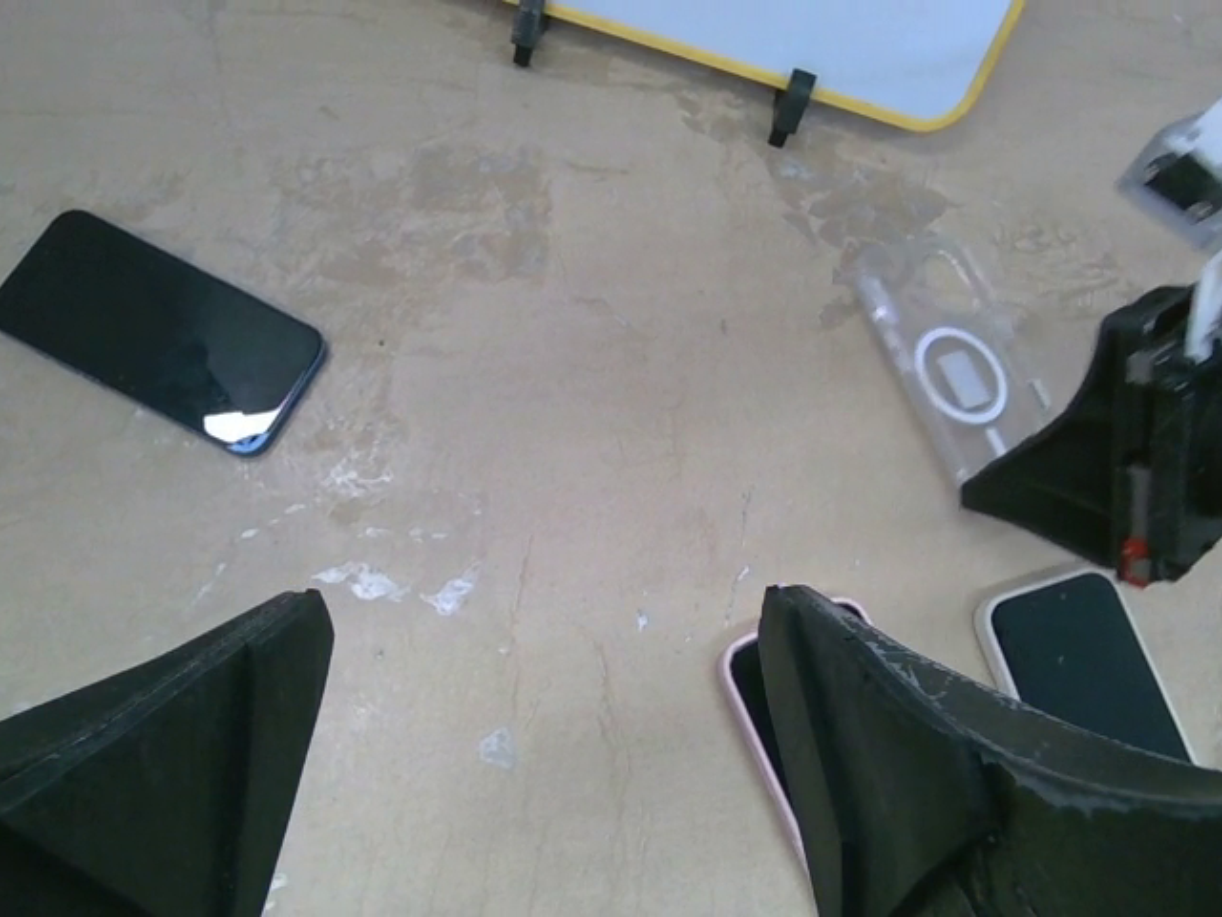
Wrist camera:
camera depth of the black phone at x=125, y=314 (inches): 15.1
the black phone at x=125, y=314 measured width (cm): 7.0
